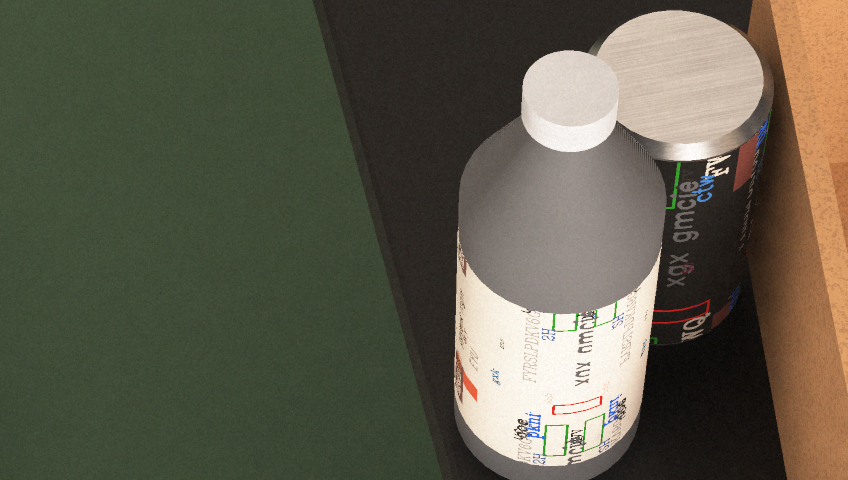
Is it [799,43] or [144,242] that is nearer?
[799,43]

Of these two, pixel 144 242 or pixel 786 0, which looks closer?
pixel 786 0

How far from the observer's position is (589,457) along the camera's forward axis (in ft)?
3.269

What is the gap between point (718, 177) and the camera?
95.7 centimetres

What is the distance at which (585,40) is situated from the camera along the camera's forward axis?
3.694ft

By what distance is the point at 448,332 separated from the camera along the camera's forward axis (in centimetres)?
104.6

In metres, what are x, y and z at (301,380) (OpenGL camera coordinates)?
(-0.077, -0.088, -1.764)

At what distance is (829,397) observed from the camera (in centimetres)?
92.1

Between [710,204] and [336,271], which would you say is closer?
[710,204]

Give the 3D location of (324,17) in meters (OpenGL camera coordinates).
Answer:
(-0.040, 0.090, -1.142)

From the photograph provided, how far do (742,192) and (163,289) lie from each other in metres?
0.873

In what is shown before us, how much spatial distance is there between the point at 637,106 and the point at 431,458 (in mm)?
803

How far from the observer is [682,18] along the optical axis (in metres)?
0.975

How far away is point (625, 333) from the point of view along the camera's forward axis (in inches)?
37.03

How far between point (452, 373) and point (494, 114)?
0.121 metres

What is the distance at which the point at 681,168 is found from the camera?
94.8 cm

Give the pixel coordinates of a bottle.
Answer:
(556,279)

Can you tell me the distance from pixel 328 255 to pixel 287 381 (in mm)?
99
